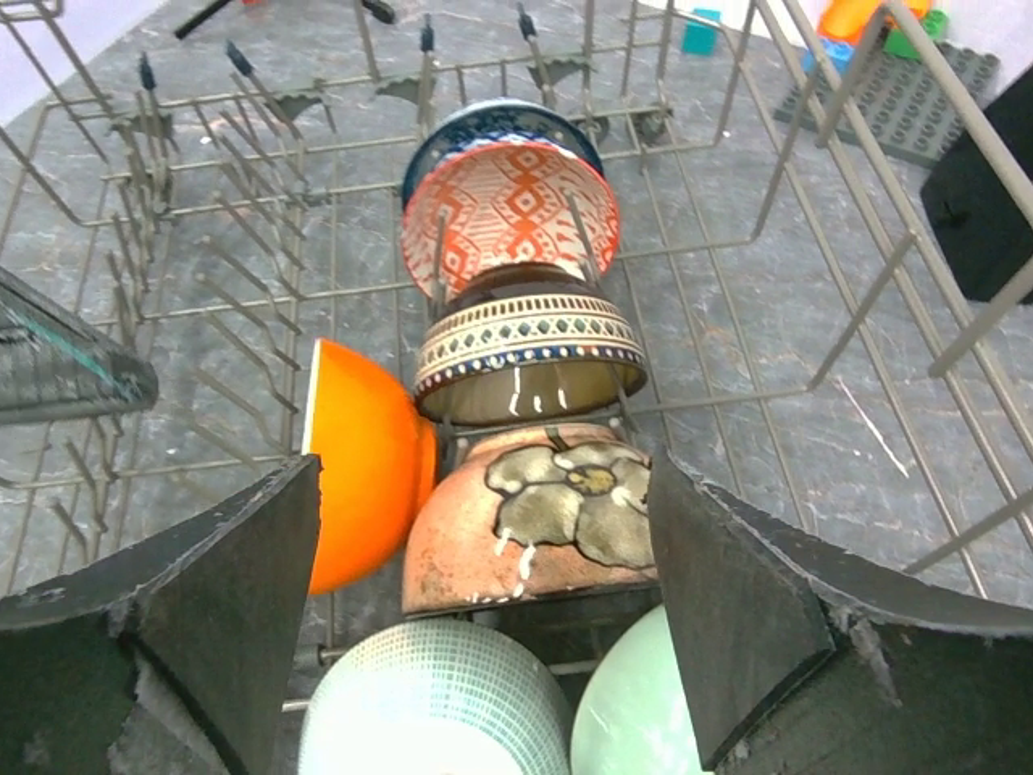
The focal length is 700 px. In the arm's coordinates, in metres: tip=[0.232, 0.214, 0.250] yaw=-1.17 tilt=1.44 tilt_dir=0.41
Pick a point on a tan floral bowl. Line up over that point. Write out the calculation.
Tan floral bowl: pixel (530, 528)
Spot straight below the gripper: (512, 588)
Offset right in the picture ≈ 0.007 m
Offset up in the picture ≈ 0.020 m
Picture right, in the arm's axes = (cos(yaw), sin(yaw)) = (cos(-1.17), sin(-1.17)) = (0.390, -0.921)
Picture up, in the arm's axes = (-sin(yaw), cos(yaw)) = (0.921, 0.390)
Move = offset right * picture right + offset up * picture up = 0.007 * (0.390, -0.921) + 0.020 * (0.921, 0.390) = (0.021, 0.001) m
Target = tip + move = (0.232, 0.214) + (0.021, 0.001) = (0.253, 0.215) m
Length of the move = sqrt(0.021^2 + 0.001^2) = 0.021 m
Lined up to begin with (within 0.02 m)? 0.021 >= 0.02, so no
